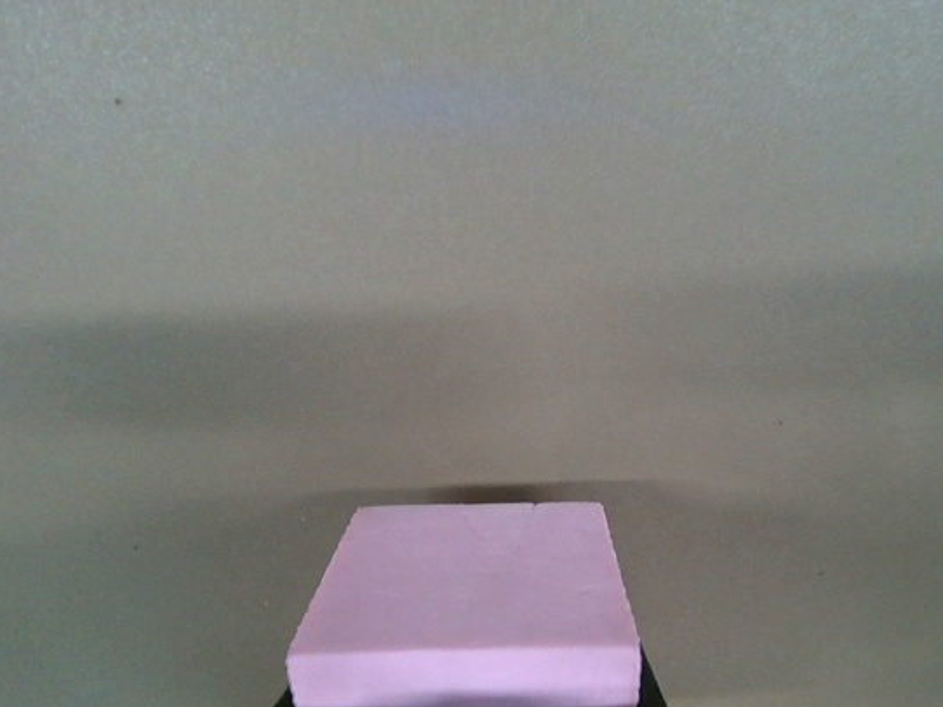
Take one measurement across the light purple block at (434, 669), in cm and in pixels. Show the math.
True span ≈ 6.2 cm
Edge pixels: (289, 669), (639, 669)
Apparent span = 639 - 289 = 350 px
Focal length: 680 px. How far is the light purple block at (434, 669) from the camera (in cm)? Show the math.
Depth = focal length × true span / apparent span = 680 × 6.2 / 350 = 12.0 cm
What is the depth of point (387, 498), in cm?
19.8
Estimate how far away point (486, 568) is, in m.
0.143
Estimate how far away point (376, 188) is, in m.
0.170
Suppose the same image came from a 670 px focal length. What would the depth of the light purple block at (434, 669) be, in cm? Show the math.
Depth = focal length × true span / apparent span = 670 × 6.2 / 350 = 11.9 cm
